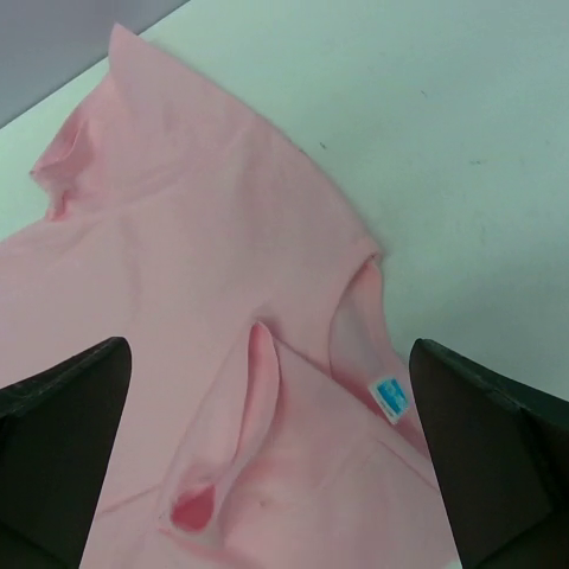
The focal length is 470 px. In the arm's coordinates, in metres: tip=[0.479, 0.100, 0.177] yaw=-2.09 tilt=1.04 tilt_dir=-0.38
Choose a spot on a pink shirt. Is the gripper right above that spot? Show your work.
Pink shirt: pixel (192, 228)
Going straight down, the gripper lands at: (323, 349)
Gap right in the image: about -0.094 m
Gap up in the image: about 0.088 m
Image right, in the arm's axes = (cos(yaw), sin(yaw)) = (cos(-2.09), sin(-2.09)) = (-0.496, -0.868)
Image up, in the arm's axes = (-sin(yaw), cos(yaw)) = (0.868, -0.496)
Move = gap right * image right + gap up * image up = -0.094 * (-0.496, -0.868) + 0.088 * (0.868, -0.496) = (0.123, 0.038) m
Target = tip + move = (0.479, 0.100) + (0.123, 0.038) = (0.602, 0.138) m
Distance to move = sqrt(0.123^2 + 0.038^2) = 0.129 m
Lined up (within 0.02 m)? 0.129 >= 0.02, so no
